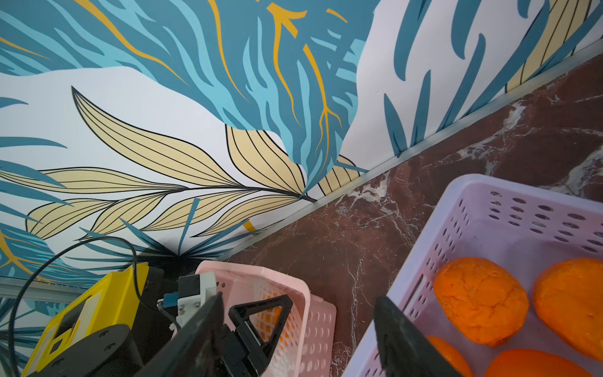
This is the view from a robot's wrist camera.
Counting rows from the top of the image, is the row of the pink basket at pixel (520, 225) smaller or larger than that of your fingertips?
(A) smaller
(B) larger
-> (A) smaller
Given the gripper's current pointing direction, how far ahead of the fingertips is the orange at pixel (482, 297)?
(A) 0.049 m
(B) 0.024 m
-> (A) 0.049 m
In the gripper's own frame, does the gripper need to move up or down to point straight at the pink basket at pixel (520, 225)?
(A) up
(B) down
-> (B) down
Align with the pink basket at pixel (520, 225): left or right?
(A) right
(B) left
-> (A) right
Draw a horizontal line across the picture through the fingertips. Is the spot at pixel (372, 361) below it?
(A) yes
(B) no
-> (A) yes
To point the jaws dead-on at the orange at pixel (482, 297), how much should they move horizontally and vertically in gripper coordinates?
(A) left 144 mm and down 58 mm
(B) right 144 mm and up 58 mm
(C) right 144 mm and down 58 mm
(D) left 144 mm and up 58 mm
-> (C) right 144 mm and down 58 mm
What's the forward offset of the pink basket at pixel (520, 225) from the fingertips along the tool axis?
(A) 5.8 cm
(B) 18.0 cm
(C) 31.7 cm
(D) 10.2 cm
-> (D) 10.2 cm
